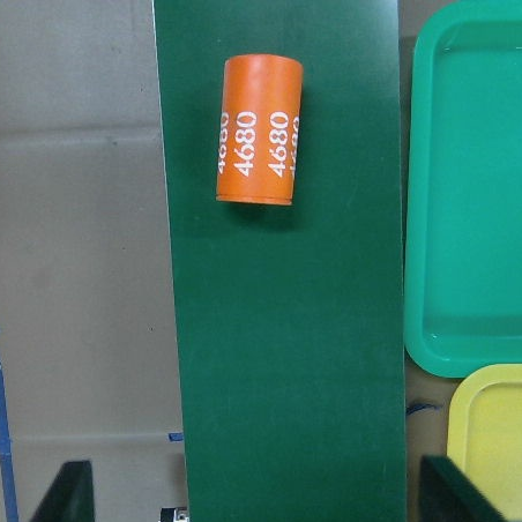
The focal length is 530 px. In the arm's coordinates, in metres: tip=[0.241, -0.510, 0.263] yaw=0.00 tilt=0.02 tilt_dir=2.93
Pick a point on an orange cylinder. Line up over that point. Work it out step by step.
Orange cylinder: at (261, 98)
Where the gripper would land: (240, 340)
Offset right in the picture ≈ 0.013 m
Offset up in the picture ≈ 0.146 m
Picture right, in the arm's axes = (cos(yaw), sin(yaw)) = (cos(0.00), sin(0.00)) = (1.000, 0.000)
Picture up, in the arm's axes = (-sin(yaw), cos(yaw)) = (0.000, 1.000)
Move = offset right · picture right + offset up · picture up = 0.013 · (1.000, 0.000) + 0.146 · (0.000, 1.000) = (0.013, 0.146) m
Target = tip + move = (0.241, -0.510) + (0.013, 0.146) = (0.254, -0.364) m
Length of the move = √(0.013² + 0.146²) = 0.147 m
Lined up before moving (within 0.02 m)? 0.147 ≥ 0.02, so no
